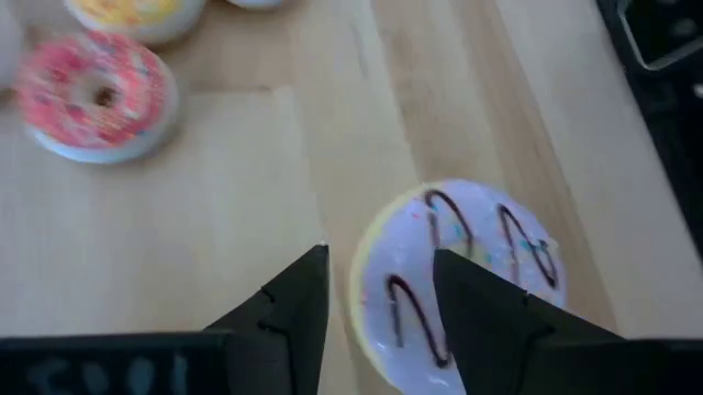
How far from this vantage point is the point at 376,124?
161mm

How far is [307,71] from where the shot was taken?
16.0 centimetres

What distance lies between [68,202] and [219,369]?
131 mm

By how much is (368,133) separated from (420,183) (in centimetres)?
3.2

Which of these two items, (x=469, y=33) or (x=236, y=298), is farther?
(x=469, y=33)

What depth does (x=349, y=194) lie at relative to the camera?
151 mm

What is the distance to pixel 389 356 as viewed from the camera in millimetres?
113

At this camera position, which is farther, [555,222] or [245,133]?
[555,222]

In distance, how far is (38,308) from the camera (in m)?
0.12

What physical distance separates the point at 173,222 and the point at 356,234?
7.1cm

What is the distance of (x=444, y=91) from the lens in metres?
0.17

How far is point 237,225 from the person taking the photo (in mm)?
138

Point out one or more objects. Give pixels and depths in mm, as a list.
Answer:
- lilac donut (483, 225): 128 mm

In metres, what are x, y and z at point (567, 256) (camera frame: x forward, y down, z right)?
(0.165, 0.026, 0.099)

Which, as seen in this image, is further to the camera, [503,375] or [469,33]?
[469,33]

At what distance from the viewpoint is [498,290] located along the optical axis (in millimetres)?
77

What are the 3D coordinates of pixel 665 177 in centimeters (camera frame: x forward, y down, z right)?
(18.8, -1.2, 16.6)

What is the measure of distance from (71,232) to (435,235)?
0.13 m
